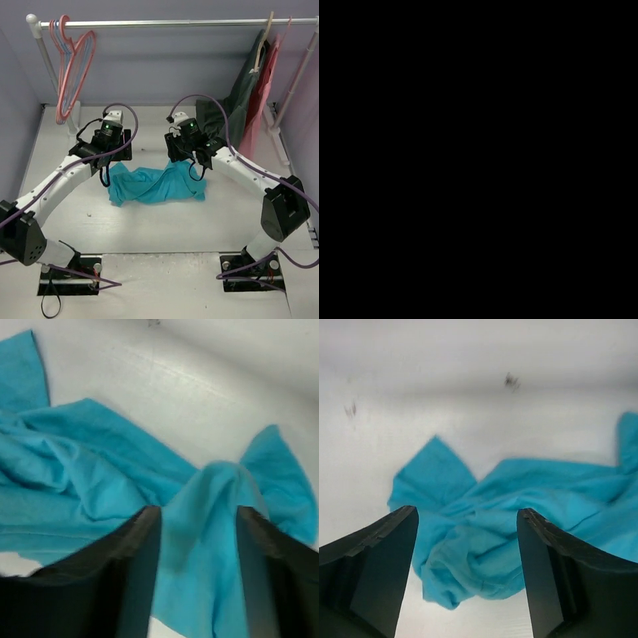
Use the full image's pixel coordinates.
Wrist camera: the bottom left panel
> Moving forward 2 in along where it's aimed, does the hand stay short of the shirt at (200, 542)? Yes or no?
No
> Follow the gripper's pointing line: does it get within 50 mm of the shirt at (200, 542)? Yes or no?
No
